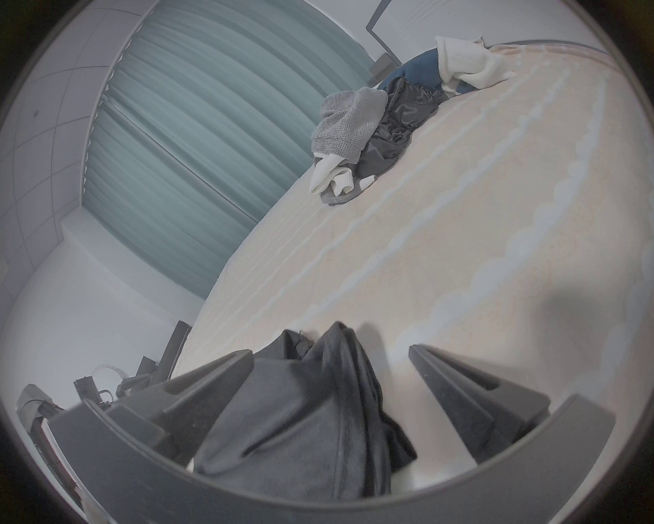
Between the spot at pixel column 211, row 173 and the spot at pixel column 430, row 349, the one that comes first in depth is the spot at pixel column 430, row 349.
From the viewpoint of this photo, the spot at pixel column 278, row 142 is 1.22 m away.
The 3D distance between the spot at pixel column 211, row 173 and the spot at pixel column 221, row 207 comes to 0.33 m.
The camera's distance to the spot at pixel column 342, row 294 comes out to 0.16 m.
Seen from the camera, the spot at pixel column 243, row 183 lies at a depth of 1.40 m.
